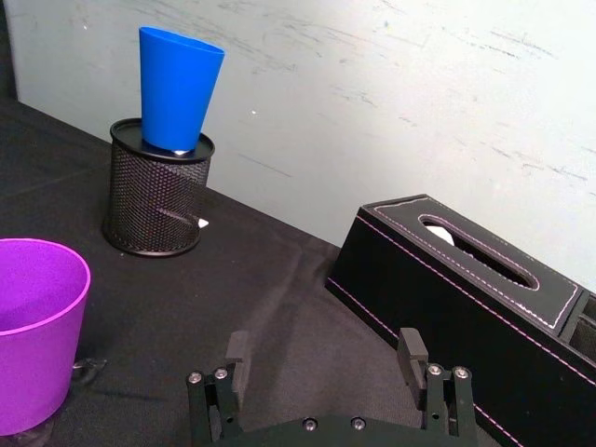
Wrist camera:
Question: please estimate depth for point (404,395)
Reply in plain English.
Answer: Point (404,395) is at a depth of 27.7 cm.

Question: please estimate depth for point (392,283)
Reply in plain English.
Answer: Point (392,283) is at a depth of 30.9 cm.

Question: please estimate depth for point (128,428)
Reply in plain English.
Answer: Point (128,428) is at a depth of 19.7 cm.

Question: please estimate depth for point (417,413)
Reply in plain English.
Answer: Point (417,413) is at a depth of 26.7 cm.

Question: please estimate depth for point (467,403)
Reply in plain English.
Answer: Point (467,403) is at a depth of 12.7 cm.

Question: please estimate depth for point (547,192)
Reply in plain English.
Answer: Point (547,192) is at a depth of 57.7 cm.

